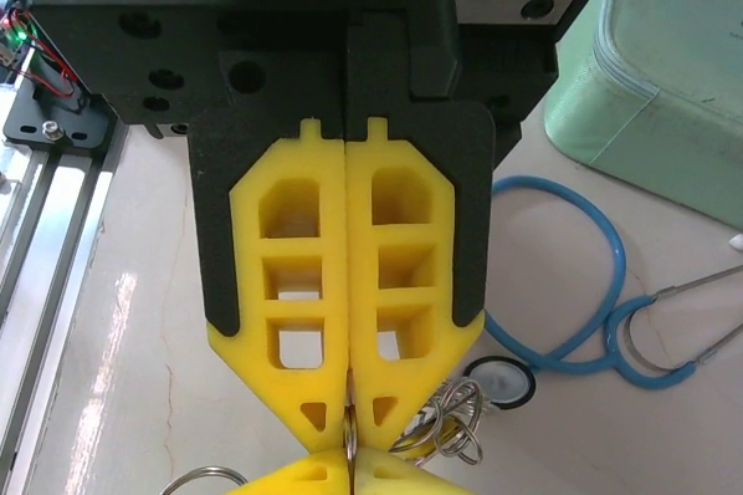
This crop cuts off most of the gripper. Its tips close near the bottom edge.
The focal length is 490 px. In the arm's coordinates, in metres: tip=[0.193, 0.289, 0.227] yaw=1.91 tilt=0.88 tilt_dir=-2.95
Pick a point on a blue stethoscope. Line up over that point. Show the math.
Blue stethoscope: pixel (609, 317)
Where the gripper would land: (287, 492)
Error right in the picture ~ 0.231 m
Error up in the picture ~ 0.123 m
Picture right, in the arm's axes = (cos(yaw), sin(yaw)) = (cos(1.91), sin(1.91)) = (-0.333, 0.943)
Picture up, in the arm's axes = (-sin(yaw), cos(yaw)) = (-0.943, -0.333)
Move = error right * picture right + error up * picture up = 0.231 * (-0.333, 0.943) + 0.123 * (-0.943, -0.333) = (-0.193, 0.177) m
Target = tip + move = (0.193, 0.289) + (-0.193, 0.177) = (0.000, 0.466) m
Length of the move = sqrt((-0.193)**2 + 0.177**2) = 0.262 m
Lined up to begin with (within 0.02 m)? 0.262 >= 0.02, so no
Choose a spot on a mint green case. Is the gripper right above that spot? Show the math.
Mint green case: pixel (647, 98)
Where the gripper would land: (287, 492)
Error right in the picture ~ 0.239 m
Error up in the picture ~ 0.263 m
Picture right, in the arm's axes = (cos(yaw), sin(yaw)) = (cos(1.91), sin(1.91)) = (-0.333, 0.943)
Picture up, in the arm's axes = (-sin(yaw), cos(yaw)) = (-0.943, -0.333)
Move = error right * picture right + error up * picture up = 0.239 * (-0.333, 0.943) + 0.263 * (-0.943, -0.333) = (-0.328, 0.138) m
Target = tip + move = (0.193, 0.289) + (-0.328, 0.138) = (-0.135, 0.427) m
Length of the move = sqrt((-0.328)**2 + 0.138**2) = 0.356 m
Lined up (within 0.02 m)? 0.356 >= 0.02, so no
